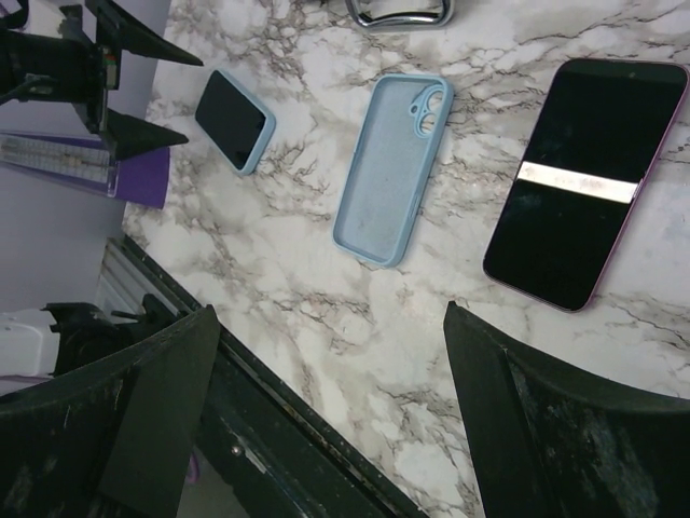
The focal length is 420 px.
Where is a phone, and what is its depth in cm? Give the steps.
Pixel: (607, 113)
Endpoints: (525, 292), (630, 62)
Size in the image = √((630 − 525)² + (292 − 62)²) = 253 px
True size ≈ 14.3 cm
Distance = focal length × true size ÷ size in the image = 420 × 14.3 ÷ 253 = 23.7 cm
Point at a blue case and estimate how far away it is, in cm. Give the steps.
Pixel: (396, 148)
Endpoints: (362, 258), (419, 75)
Size in the image = √((419 − 362)² + (258 − 75)²) = 192 px
True size ≈ 15.3 cm
Distance = focal length × true size ÷ size in the image = 420 × 15.3 ÷ 192 = 33.5 cm
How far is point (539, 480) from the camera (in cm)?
7.7
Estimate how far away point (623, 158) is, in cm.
23.5
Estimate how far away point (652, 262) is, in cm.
23.2
